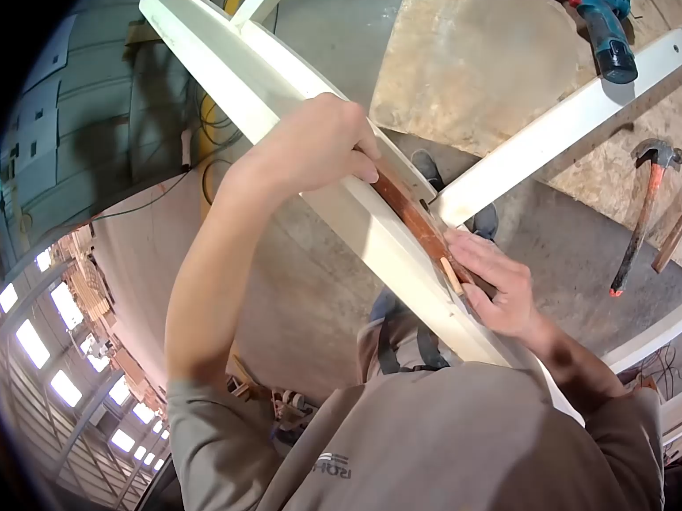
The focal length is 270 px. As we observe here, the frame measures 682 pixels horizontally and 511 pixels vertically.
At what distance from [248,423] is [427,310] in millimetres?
233

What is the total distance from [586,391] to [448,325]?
242mm

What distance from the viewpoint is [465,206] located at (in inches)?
12.37

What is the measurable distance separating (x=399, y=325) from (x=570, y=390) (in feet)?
1.125

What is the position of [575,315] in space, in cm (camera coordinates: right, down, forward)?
(132.6, 34.7, 110.4)

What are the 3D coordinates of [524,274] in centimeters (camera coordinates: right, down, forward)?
(20.1, 2.0, 25.1)

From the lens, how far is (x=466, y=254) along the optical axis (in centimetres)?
26.5

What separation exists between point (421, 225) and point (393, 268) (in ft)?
0.177

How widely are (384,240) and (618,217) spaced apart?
1.152 ft

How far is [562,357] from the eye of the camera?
24.2 cm

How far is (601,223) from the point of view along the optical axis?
872 millimetres

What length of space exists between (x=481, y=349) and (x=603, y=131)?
1.103 ft

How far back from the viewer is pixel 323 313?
186.7cm

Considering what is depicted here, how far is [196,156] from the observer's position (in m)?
1.696

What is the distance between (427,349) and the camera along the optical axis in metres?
0.389

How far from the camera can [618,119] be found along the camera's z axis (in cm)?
17.9

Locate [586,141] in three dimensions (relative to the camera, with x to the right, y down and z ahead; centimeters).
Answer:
(30.4, -15.7, 22.0)

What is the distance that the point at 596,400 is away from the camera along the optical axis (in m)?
0.202
